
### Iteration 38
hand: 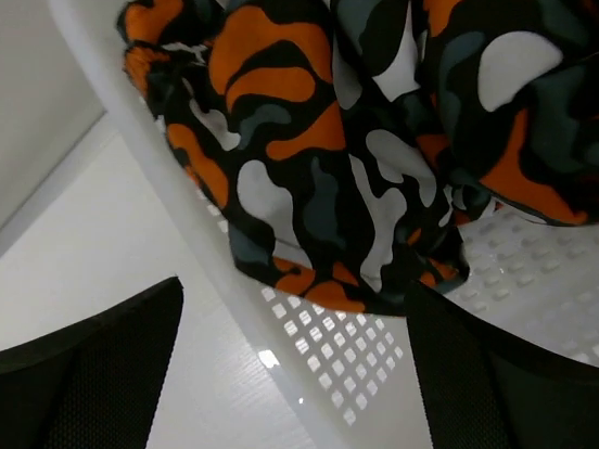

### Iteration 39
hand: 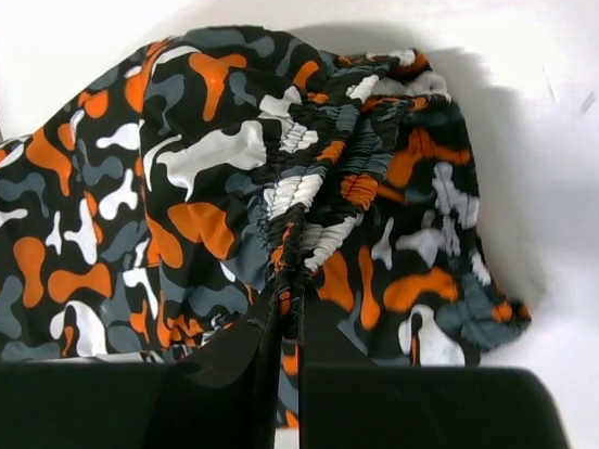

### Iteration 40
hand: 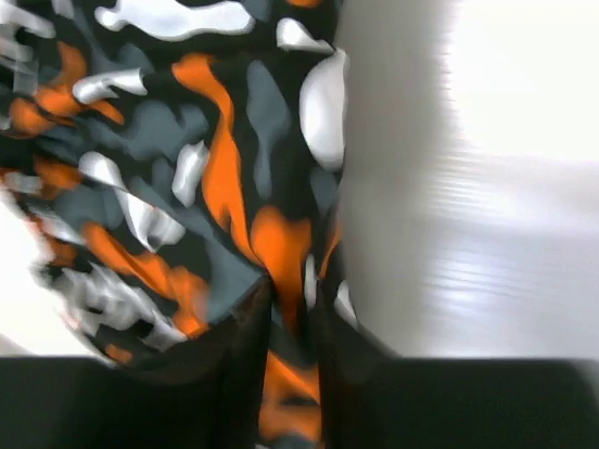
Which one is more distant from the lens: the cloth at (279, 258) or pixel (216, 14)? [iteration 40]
pixel (216, 14)
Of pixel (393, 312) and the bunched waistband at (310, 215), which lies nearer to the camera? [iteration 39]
bunched waistband at (310, 215)
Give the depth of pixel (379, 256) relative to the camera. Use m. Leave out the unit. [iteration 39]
0.230
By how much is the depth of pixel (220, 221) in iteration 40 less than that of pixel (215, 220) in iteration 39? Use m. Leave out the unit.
0.042
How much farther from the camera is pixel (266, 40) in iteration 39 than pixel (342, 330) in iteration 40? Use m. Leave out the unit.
0.123
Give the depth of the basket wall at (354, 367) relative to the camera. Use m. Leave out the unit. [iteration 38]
0.227
